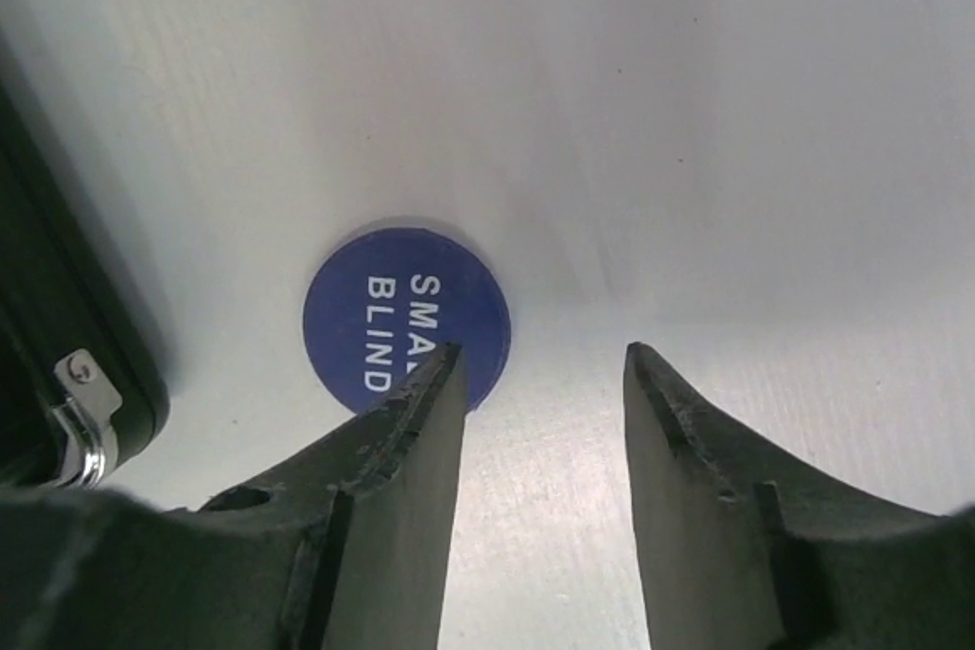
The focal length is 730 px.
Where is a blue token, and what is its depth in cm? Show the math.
Position in the image: (406, 294)
Opposite edges: (303, 322), (507, 316)
Apparent size = sqrt((507 - 303)^2 + (322 - 316)^2) = 204 px
Real size: about 4.7 cm
Distance = focal length * real size / apparent size = 730 * 4.7 / 204 = 16.8 cm
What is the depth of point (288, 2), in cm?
15.0
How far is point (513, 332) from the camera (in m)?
0.164
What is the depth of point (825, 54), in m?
0.146
